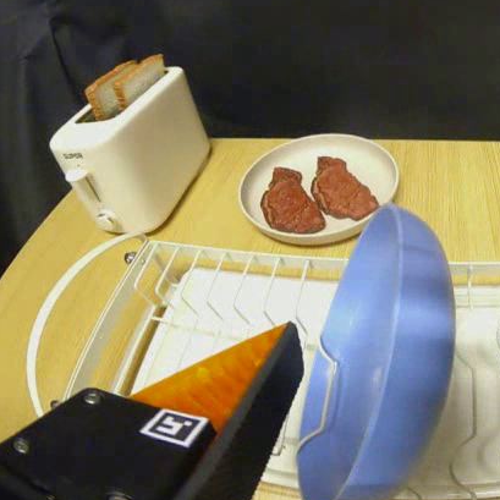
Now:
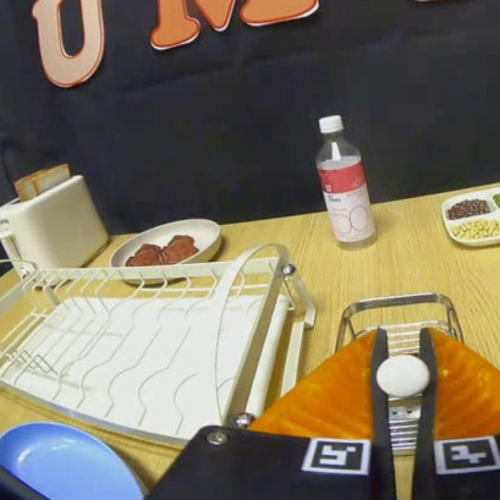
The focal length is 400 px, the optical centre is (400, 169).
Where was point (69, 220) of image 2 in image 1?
[164, 137]
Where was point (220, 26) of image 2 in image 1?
out of view
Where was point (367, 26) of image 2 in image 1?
out of view
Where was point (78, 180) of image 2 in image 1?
[176, 75]
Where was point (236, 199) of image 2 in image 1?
[384, 107]
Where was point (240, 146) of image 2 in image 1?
[406, 47]
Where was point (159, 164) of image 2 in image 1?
[284, 54]
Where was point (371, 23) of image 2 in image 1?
out of view
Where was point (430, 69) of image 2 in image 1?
out of view
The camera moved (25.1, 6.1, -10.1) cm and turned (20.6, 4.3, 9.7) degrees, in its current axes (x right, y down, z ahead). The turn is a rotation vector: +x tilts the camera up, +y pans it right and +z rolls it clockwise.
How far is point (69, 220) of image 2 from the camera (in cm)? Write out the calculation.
Same point in image 1: (164, 137)
Lens distortion: too large to triangulate
Estimated depth ≈ 51.2 cm
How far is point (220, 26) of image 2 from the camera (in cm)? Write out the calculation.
Same point in image 1: out of view, so can't triangulate
Estimated depth ≈ 64.4 cm
